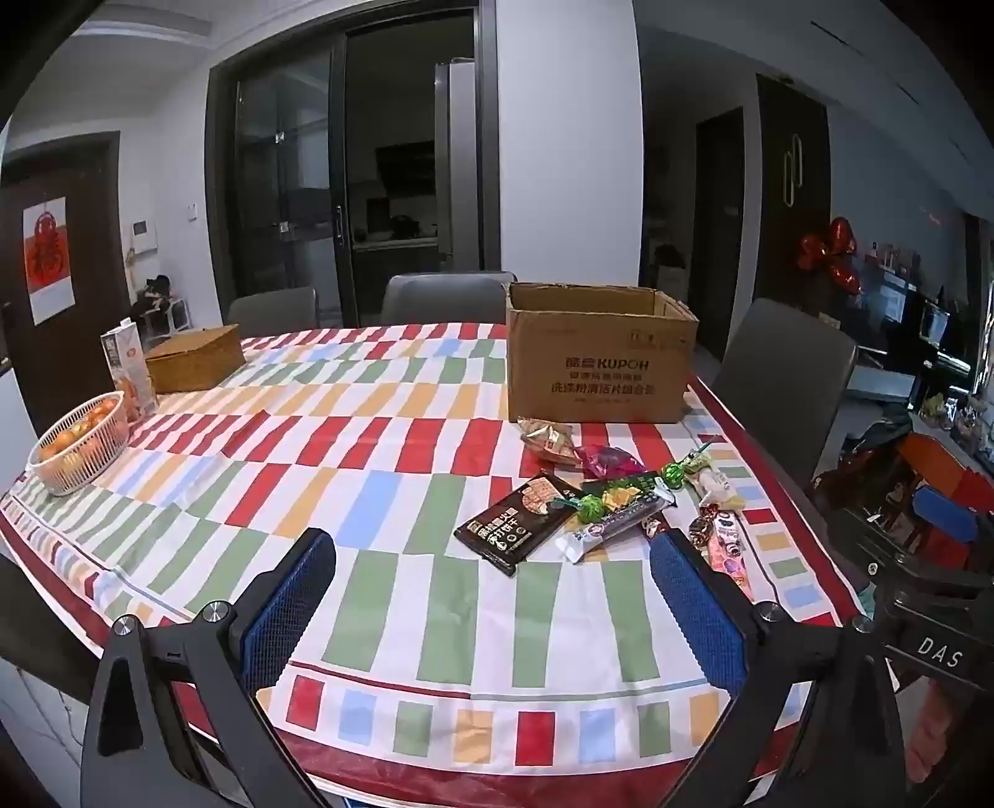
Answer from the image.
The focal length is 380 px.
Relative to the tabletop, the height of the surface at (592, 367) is 0.081 metres.
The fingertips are 0.154 metres off the tabletop.
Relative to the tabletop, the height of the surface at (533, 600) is 0.000 metres.
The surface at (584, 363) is 0.086 metres above the tabletop.
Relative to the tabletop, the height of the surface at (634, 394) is 0.045 metres.
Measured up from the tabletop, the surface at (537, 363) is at 0.085 metres.
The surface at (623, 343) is 0.113 metres above the tabletop.
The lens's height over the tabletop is 0.250 metres.
